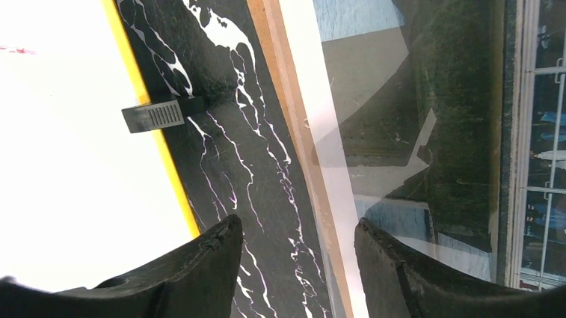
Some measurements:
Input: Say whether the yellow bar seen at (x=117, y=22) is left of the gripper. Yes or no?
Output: yes
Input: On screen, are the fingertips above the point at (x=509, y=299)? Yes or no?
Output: Yes.
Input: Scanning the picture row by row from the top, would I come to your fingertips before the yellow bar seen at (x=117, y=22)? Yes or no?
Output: No.
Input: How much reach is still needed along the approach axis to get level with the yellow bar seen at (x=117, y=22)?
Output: The approach depth from the fingertips to the yellow bar seen at (x=117, y=22) is about 77 mm.
